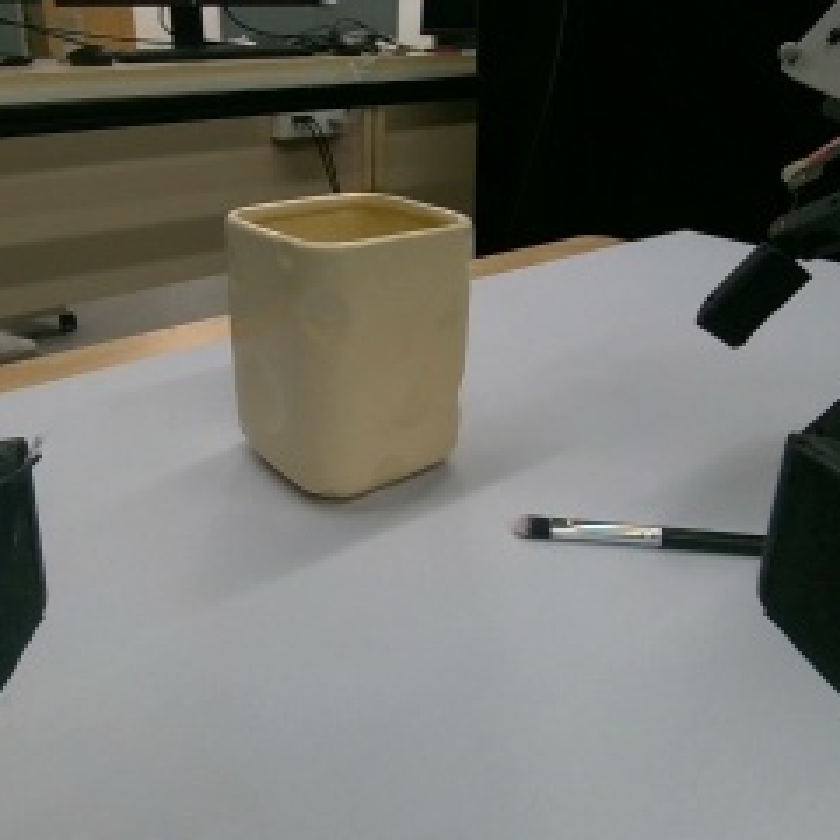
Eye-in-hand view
Q1. Give me the width of the cup, please.
A1. 9.6 cm

Q2. What length does the cup have?
A2. 13.7 cm

Q3. Report the depth value at the cup.
A3. 26.6 cm

